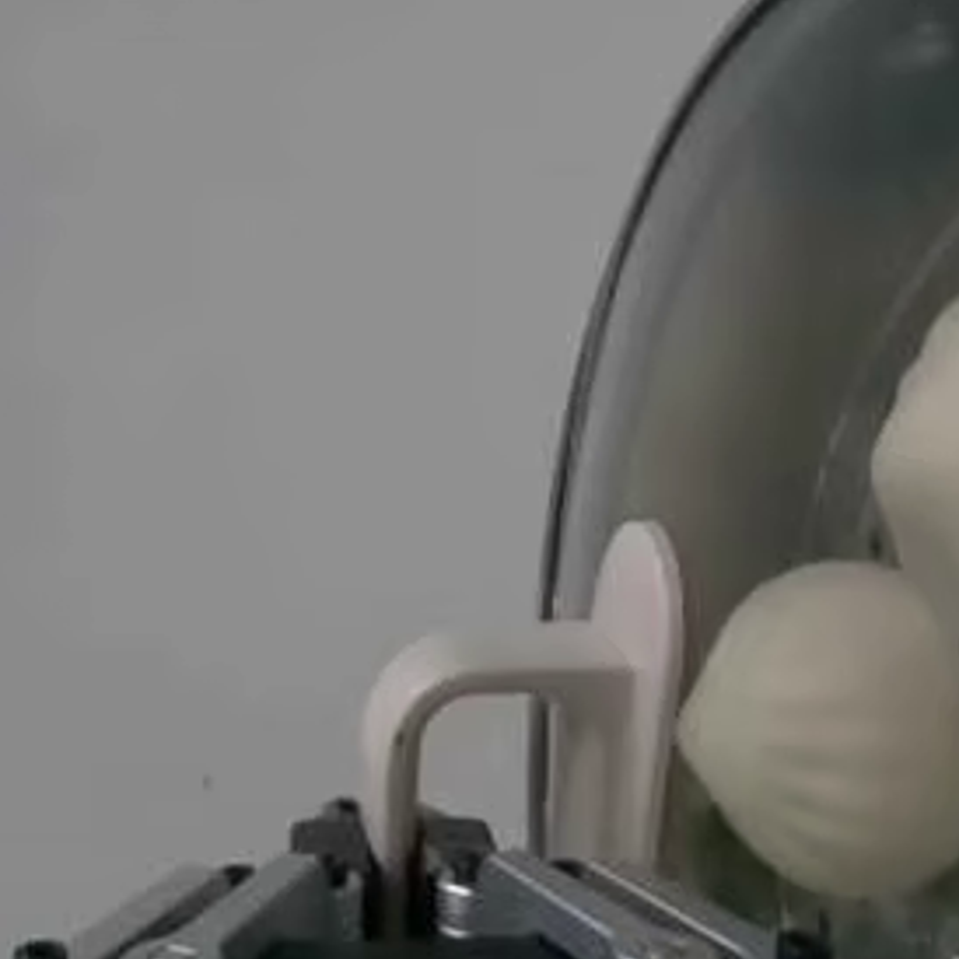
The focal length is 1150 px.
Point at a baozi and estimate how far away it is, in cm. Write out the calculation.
Pixel: (831, 747)
Edges: (745, 603), (944, 869)
Size in the image = sqrt((944 - 745)^2 + (869 - 603)^2) = 332 px
Actual size ≈ 7.0 cm
Distance = focal length * actual size / size in the image = 1150 * 7.0 / 332 = 24.2 cm
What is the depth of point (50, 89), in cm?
46.8
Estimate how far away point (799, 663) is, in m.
0.252
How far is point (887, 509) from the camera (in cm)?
18.8
